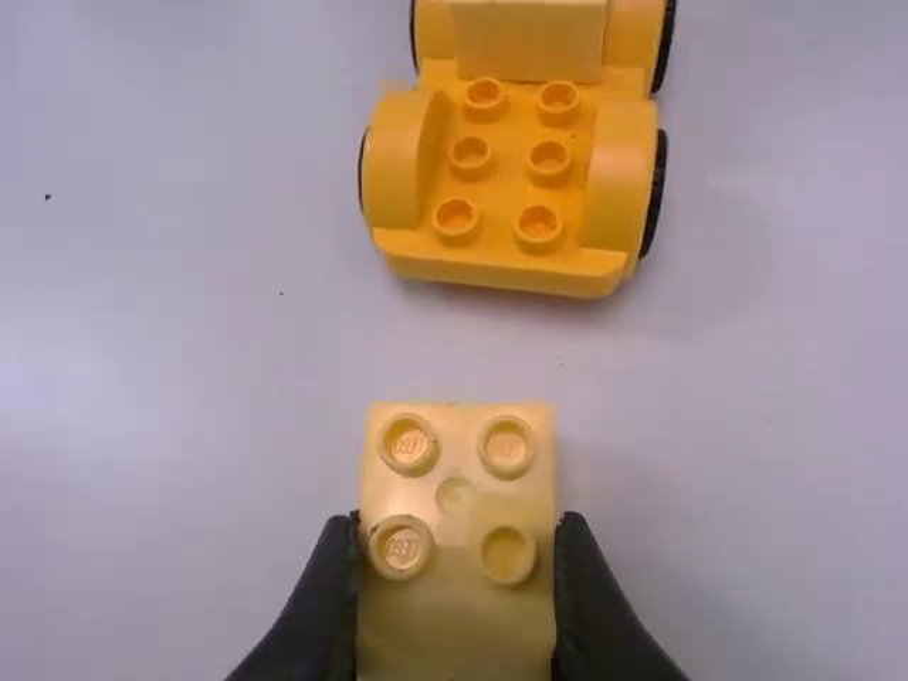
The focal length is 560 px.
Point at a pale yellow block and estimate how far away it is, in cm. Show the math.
Position in the image: (531, 41)
Edges: (456, 41), (602, 41)
Apparent size = 602 − 456 = 146 px
True size ≈ 3.0 cm
Depth = focal length × true size ÷ apparent size = 560 × 3.0 ÷ 146 = 11.5 cm
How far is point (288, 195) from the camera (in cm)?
14.6
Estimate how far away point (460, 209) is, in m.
0.11
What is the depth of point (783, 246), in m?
0.12
